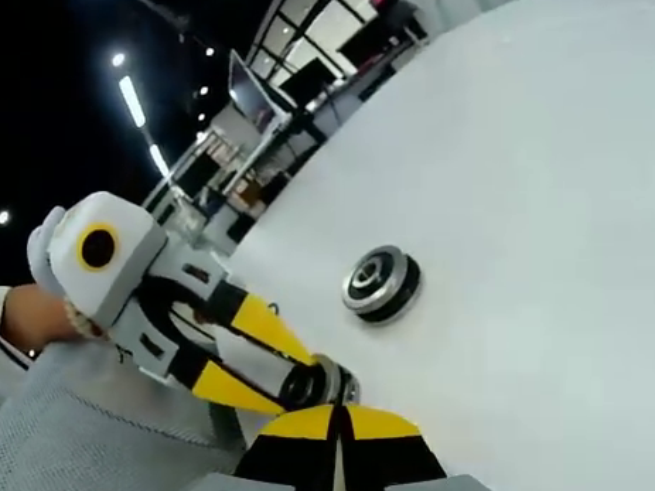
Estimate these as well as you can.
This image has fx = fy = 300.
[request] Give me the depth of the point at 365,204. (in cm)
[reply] approximately 27.5 cm
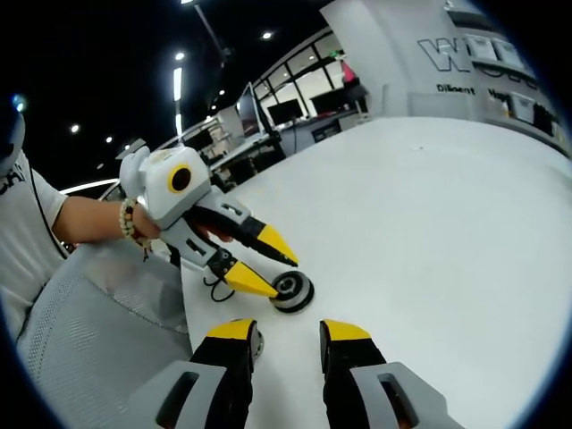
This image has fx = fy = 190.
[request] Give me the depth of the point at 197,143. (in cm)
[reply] approximately 315.3 cm
